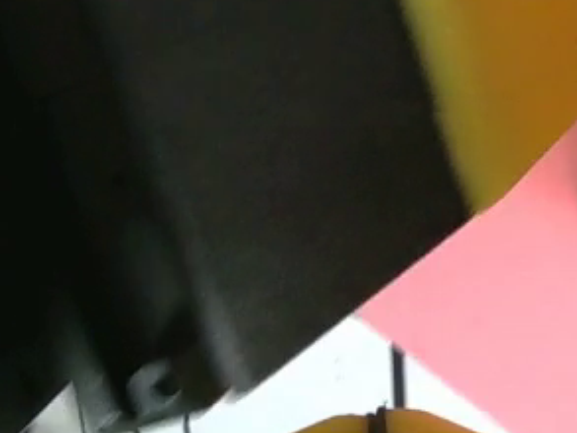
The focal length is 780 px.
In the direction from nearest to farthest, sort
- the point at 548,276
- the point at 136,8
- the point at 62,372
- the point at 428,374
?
the point at 136,8
the point at 62,372
the point at 548,276
the point at 428,374

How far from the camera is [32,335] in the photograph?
10.0 centimetres

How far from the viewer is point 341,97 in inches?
3.06

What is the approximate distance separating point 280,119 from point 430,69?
1.6 centimetres

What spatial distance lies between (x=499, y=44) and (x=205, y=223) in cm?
3.6

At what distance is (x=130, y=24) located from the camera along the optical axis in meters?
0.078

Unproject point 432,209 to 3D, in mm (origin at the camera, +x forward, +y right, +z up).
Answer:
(80, 15, 1)

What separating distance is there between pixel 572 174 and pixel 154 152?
0.218 feet

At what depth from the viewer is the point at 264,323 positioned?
85mm

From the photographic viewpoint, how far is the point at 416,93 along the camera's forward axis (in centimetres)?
7.7

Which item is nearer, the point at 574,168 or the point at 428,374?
the point at 574,168

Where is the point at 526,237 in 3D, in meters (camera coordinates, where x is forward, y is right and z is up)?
(0.126, 0.040, -0.003)

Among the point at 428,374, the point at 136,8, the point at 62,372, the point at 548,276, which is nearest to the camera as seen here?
the point at 136,8

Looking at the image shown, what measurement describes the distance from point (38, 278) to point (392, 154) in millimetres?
46

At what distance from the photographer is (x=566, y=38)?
83 millimetres

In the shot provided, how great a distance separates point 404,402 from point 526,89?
0.102 meters

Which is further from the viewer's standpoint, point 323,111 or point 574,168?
point 574,168

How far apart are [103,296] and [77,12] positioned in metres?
0.034

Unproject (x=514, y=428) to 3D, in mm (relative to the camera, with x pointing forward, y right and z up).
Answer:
(142, 42, -39)

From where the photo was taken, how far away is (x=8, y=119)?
0.307ft

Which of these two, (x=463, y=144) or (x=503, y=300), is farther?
(x=503, y=300)

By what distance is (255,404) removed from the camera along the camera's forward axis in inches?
8.65

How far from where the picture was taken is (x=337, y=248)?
0.081 meters
